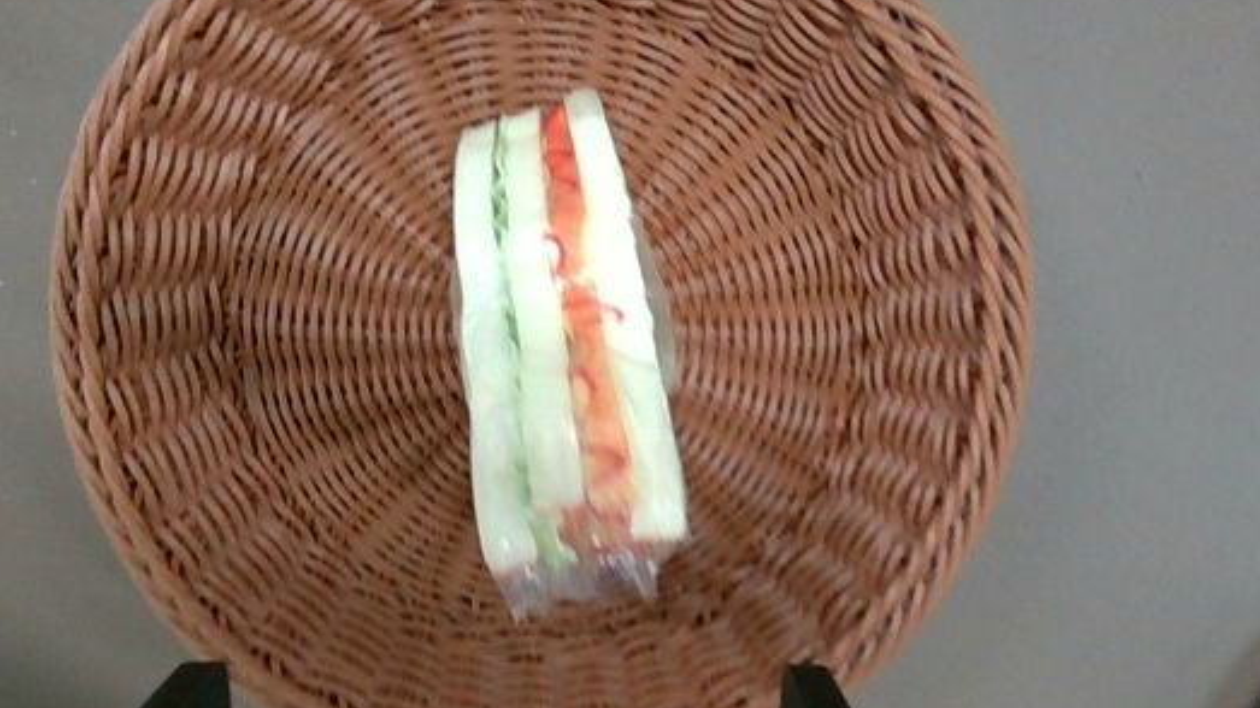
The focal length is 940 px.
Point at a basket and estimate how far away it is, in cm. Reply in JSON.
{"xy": [263, 391], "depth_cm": 32.3}
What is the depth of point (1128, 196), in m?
0.33
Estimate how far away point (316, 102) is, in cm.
30.6
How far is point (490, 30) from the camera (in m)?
0.30
